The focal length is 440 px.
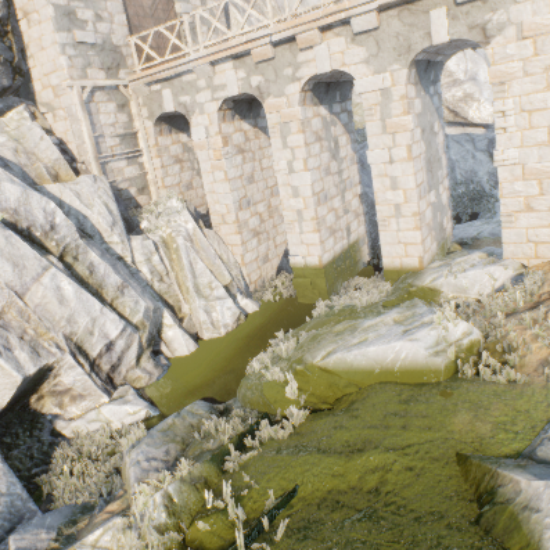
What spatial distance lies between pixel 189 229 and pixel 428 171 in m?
7.69

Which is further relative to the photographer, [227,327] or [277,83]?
[227,327]

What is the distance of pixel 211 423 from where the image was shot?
29.6ft

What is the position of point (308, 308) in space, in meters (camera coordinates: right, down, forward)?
(1.02, 0.98, 14.32)

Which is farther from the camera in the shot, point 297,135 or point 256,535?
point 297,135

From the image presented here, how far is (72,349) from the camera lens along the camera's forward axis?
1036cm

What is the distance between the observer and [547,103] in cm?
942

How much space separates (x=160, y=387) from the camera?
11596 millimetres

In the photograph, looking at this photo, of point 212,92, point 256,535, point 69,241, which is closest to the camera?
point 256,535

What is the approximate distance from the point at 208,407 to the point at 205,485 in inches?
115

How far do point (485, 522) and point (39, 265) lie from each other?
9.54m

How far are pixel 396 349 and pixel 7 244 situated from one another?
27.9ft

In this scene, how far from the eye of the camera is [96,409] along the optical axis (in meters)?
10.4

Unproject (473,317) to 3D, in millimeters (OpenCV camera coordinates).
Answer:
(3987, 809, 9326)

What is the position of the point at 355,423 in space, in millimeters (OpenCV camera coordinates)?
(1248, 2290, 7359)

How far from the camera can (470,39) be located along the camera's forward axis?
9.63 meters

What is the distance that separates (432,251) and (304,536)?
9.12 m

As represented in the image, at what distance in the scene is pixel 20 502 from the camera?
8.15m

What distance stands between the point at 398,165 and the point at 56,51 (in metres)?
11.0

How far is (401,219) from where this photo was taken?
12.0 m

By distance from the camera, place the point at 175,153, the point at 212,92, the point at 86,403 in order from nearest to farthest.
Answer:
the point at 86,403, the point at 212,92, the point at 175,153

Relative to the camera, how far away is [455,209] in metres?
20.1

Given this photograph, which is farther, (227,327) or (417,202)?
(227,327)
